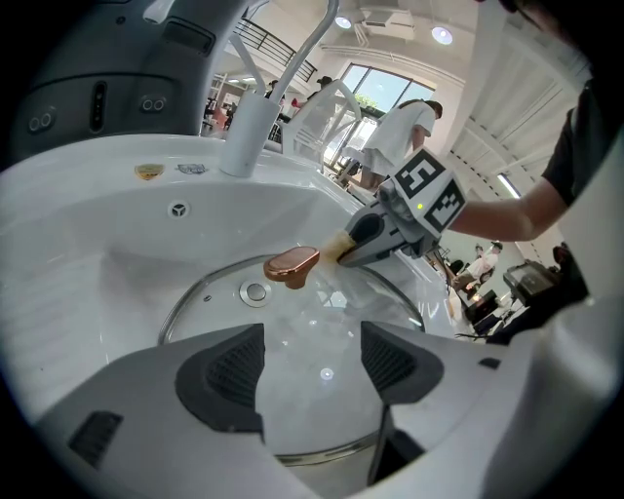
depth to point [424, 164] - 13.7 cm
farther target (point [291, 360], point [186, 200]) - Point [291, 360]
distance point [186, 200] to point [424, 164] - 29.3 cm
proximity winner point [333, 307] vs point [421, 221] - Point [421, 221]
